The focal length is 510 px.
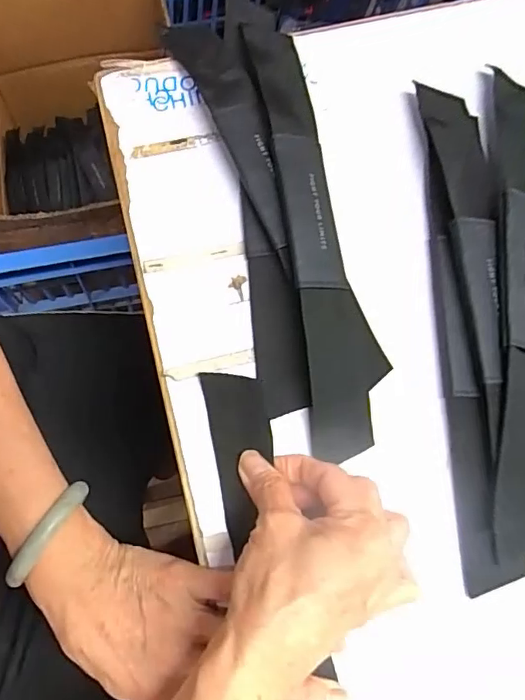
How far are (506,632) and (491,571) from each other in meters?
0.032

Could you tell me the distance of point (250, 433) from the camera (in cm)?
31.4

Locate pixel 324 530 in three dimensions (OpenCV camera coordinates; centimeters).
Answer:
(2.5, 8.5, 24.8)

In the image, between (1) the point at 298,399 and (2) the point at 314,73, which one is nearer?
(1) the point at 298,399

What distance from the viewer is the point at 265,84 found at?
356 millimetres

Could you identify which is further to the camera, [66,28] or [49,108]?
[49,108]

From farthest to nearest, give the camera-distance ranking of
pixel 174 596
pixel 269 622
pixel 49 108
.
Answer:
pixel 49 108 > pixel 174 596 > pixel 269 622

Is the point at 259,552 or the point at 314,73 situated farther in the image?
the point at 314,73

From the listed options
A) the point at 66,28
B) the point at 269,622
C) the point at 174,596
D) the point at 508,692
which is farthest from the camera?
the point at 66,28

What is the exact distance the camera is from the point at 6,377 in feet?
0.891

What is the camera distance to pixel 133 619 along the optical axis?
0.893ft

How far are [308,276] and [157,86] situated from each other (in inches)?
7.28

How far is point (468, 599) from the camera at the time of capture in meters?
0.313

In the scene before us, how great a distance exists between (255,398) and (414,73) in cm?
26.2

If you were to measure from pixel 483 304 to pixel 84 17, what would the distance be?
816mm

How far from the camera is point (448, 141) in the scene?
0.374 m

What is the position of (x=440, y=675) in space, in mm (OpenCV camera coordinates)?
(92, 179, 303)

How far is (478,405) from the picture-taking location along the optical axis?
33.0cm

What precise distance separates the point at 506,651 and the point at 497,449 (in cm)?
11.0

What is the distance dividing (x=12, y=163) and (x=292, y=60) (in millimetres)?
745

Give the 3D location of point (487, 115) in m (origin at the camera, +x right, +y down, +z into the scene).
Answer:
(0.148, -0.163, 0.390)

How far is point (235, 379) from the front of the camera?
0.317 meters

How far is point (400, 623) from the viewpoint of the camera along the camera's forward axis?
30.3cm
